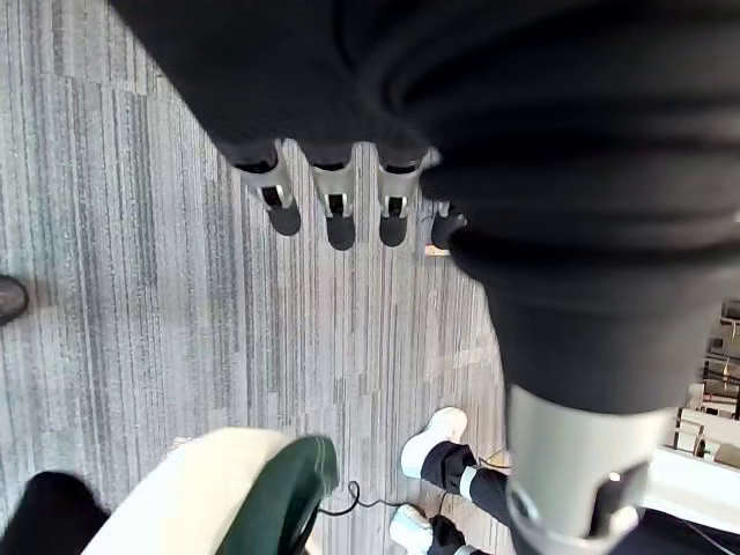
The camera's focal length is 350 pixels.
shallower of the point at (x=406, y=409) and the point at (x=26, y=359): the point at (x=26, y=359)
real distance the point at (x=423, y=369) to the point at (x=291, y=513): 90 centimeters
depth to the point at (x=423, y=369): 104 centimeters
farther from lens, the point at (x=291, y=513) or the point at (x=619, y=43): the point at (x=291, y=513)
the point at (x=79, y=245) distance to camera: 51 centimeters
the point at (x=110, y=130) depth from viewpoint: 51 centimeters
